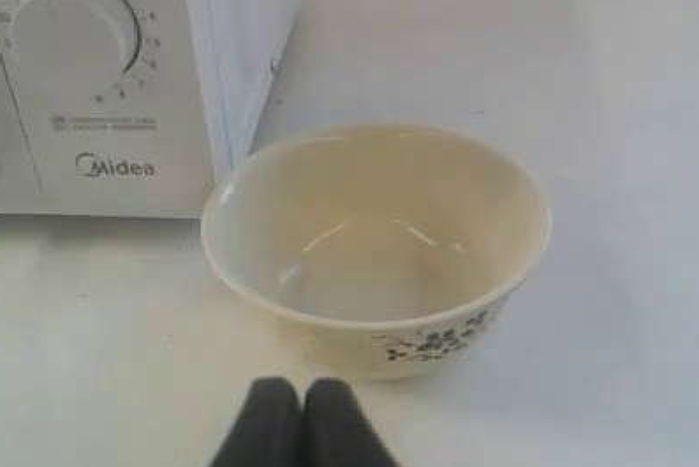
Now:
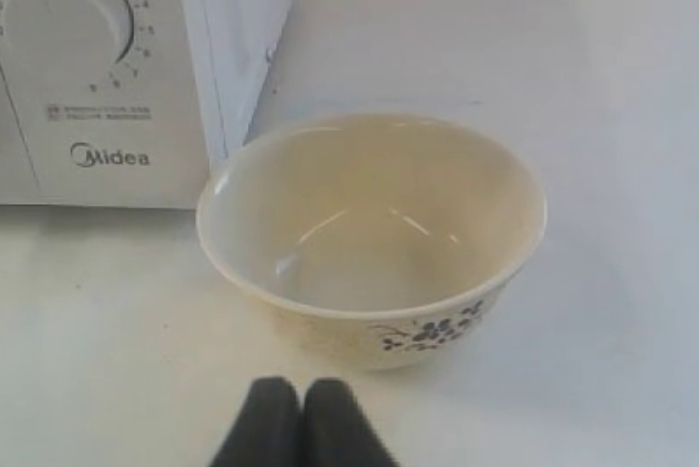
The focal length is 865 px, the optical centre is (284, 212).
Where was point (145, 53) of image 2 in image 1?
[151, 64]
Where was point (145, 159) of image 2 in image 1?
[150, 169]
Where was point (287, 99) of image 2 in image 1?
[292, 110]
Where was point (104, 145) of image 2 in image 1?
[110, 155]
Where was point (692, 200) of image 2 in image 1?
[696, 210]
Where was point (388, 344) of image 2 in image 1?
[392, 354]
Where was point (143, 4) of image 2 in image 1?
[149, 16]
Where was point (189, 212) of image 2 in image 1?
[194, 221]
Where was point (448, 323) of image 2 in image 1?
[452, 333]
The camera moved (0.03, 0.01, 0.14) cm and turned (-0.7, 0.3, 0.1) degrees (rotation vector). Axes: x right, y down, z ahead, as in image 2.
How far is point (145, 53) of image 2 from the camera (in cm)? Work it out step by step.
In image 1: (151, 64)
Lens distortion: small
Without the rotation = (151, 64) rotated by (0.7, -0.3, -0.1) degrees = (146, 53)
Disparity in x = 146 − 145 = 1 px, too small to triangulate
Depth by eye ≈ 34.3 cm
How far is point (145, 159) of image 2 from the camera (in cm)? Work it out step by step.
In image 1: (150, 169)
Lens distortion: small
Without the rotation = (150, 169) rotated by (0.7, -0.3, -0.1) degrees = (145, 159)
Disparity in x = 145 − 145 = 0 px, too small to triangulate
Depth by eye ≈ 37.6 cm
